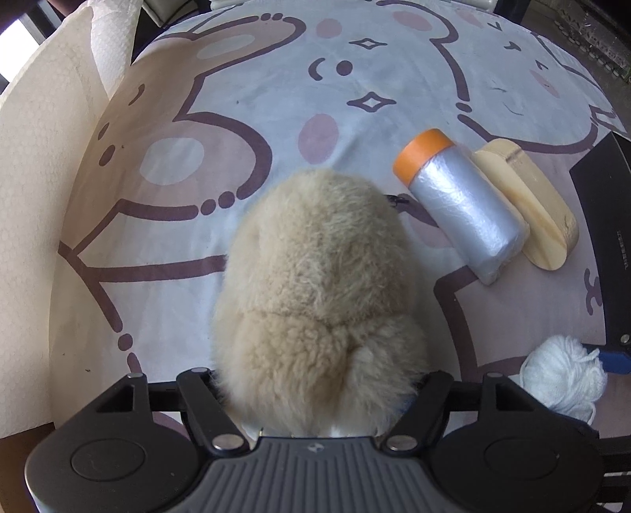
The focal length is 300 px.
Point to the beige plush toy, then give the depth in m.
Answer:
(322, 292), 0.093 m

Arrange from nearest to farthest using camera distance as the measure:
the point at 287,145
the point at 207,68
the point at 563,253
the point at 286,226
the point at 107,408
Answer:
the point at 107,408
the point at 286,226
the point at 563,253
the point at 287,145
the point at 207,68

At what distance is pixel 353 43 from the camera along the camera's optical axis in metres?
0.22

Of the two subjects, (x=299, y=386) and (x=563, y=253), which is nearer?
(x=299, y=386)

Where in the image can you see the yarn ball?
(562, 377)

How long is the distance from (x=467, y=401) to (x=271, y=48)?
0.33 meters

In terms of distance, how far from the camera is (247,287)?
0.10 metres

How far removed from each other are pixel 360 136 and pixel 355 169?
0.03 meters

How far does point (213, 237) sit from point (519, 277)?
0.21m

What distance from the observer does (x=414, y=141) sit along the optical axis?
5.83 inches

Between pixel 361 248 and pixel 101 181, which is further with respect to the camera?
pixel 101 181

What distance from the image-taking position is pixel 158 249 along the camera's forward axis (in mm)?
190

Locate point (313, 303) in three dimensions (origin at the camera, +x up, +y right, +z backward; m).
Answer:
(-0.005, 0.000, -0.092)

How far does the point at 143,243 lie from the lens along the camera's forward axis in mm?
192

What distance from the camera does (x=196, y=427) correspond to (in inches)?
2.58

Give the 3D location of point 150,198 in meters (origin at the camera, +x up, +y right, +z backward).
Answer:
(0.071, -0.130, -0.199)

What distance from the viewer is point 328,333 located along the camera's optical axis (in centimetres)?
9.1

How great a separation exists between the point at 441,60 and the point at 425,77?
4.7 cm

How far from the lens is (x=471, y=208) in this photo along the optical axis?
0.462 ft
